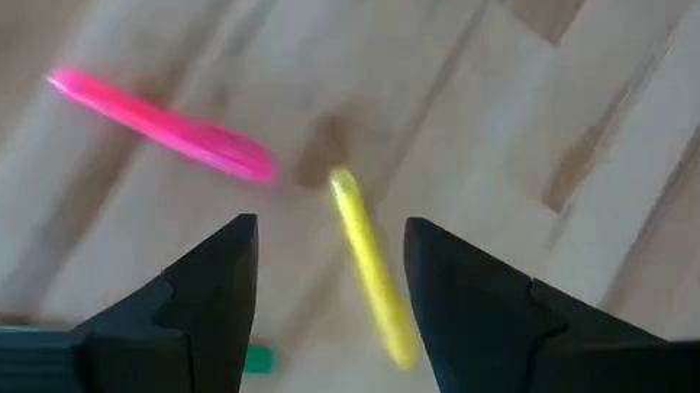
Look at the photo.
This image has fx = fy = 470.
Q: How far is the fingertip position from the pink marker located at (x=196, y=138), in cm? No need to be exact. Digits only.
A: 9
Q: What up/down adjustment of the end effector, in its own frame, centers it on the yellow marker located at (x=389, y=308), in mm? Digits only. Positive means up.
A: -69
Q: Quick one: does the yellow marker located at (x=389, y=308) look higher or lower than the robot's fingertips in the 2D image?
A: lower
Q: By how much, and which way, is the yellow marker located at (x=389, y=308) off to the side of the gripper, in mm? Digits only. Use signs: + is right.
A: +28
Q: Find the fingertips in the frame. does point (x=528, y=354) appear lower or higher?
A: lower
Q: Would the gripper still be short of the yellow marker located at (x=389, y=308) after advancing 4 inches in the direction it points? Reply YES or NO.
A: NO
